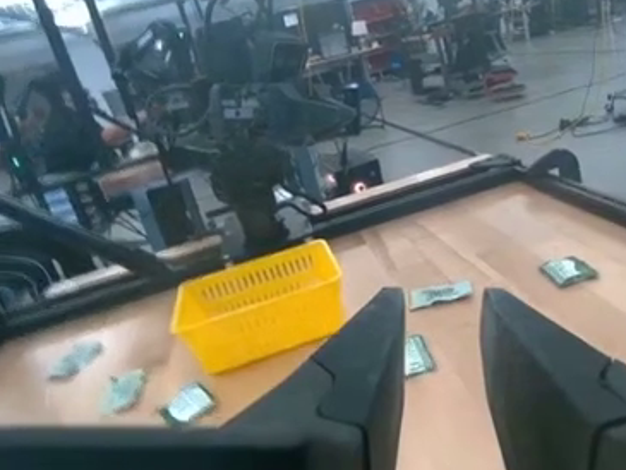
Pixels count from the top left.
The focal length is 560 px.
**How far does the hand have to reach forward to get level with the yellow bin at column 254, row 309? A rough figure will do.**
325 millimetres

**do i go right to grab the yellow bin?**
nope

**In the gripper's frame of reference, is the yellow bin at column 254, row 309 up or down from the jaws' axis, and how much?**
down by 175 millimetres

